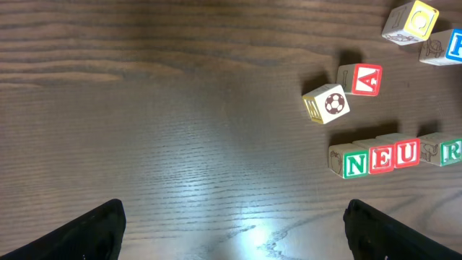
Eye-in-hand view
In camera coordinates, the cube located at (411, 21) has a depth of 22.7 centimetres.
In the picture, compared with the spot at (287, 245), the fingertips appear higher.
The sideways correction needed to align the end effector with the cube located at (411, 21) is 17.6 centimetres to the right.
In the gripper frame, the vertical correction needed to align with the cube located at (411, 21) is 6.8 centimetres up.
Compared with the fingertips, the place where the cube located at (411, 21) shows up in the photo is higher.
